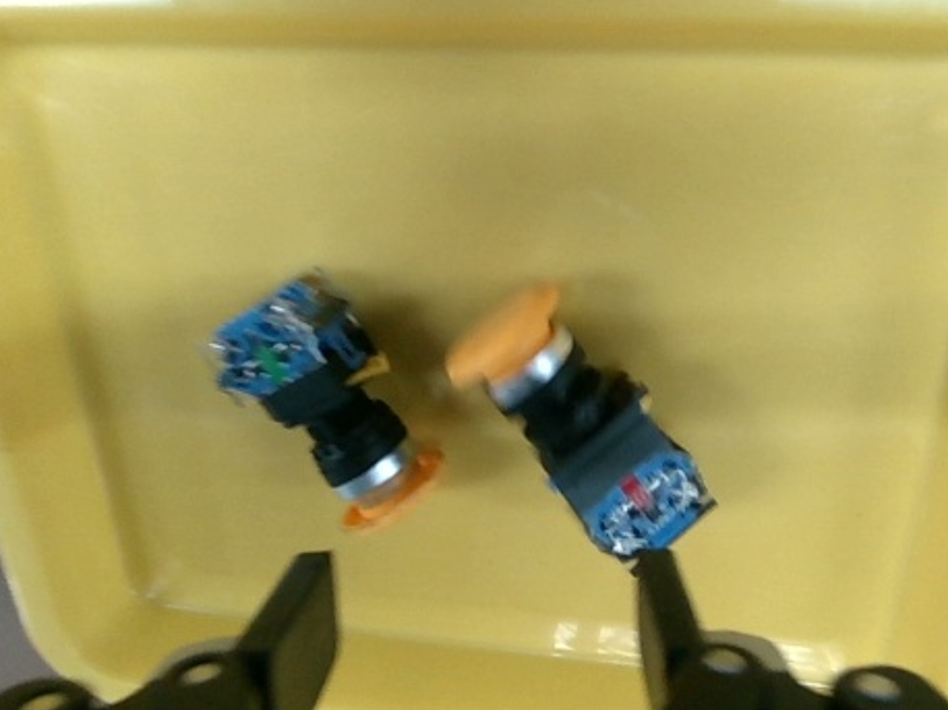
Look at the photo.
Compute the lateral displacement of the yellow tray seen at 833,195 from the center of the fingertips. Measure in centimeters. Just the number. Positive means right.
9.2

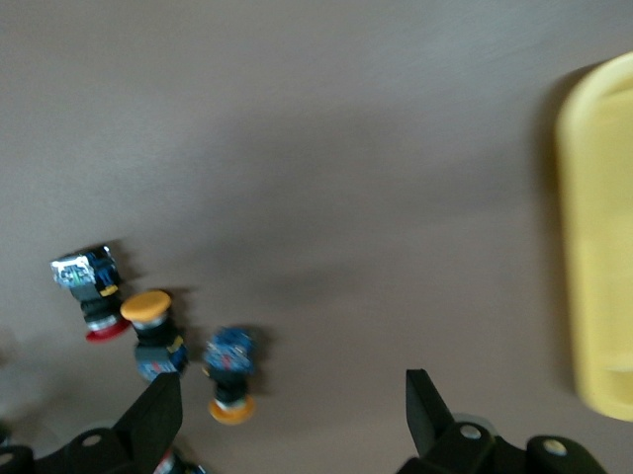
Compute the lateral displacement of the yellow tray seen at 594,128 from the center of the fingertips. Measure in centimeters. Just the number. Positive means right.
19.0

